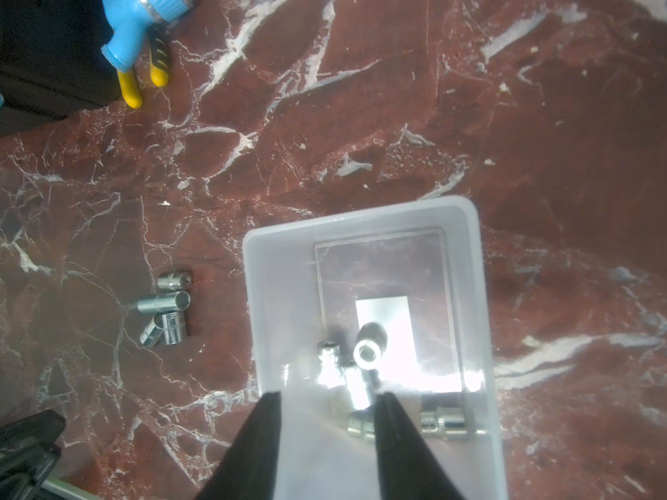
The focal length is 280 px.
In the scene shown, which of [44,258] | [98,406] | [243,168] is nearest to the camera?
[243,168]

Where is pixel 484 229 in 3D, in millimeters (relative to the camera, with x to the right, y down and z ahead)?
(91, -12, 173)

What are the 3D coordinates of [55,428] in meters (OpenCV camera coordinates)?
(-0.181, 0.109, 0.179)

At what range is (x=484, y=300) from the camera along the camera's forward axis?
0.362 ft

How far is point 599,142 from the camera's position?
0.15 meters

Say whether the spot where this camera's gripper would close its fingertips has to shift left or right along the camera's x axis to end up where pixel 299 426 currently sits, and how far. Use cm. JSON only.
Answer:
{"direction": "left", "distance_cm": 1.9}

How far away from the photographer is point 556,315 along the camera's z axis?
6.45 inches

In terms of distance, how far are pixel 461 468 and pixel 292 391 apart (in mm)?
103

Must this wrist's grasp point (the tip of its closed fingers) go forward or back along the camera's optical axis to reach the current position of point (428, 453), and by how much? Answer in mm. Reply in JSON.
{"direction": "back", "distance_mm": 27}

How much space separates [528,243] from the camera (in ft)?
0.55

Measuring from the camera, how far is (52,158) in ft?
1.03

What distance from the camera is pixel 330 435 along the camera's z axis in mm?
200

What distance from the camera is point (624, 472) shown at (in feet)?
0.52

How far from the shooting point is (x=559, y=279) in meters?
0.16

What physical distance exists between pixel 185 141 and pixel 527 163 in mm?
262

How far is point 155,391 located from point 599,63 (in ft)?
1.33

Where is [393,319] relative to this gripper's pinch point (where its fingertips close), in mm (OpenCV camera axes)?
(42, -5, 96)

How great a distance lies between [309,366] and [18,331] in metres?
0.43

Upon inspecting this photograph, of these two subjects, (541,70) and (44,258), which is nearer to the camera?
(541,70)

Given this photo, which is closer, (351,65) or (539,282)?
(539,282)

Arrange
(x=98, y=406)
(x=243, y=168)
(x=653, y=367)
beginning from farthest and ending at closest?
1. (x=98, y=406)
2. (x=243, y=168)
3. (x=653, y=367)

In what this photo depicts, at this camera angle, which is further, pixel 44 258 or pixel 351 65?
pixel 44 258

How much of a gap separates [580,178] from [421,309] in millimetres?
110

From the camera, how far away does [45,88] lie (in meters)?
0.23

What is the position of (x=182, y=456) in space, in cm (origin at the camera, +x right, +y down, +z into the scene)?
(-14.4, 18.4, 26.6)

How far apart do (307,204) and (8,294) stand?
44.4 cm

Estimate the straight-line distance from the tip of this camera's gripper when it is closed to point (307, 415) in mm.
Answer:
101
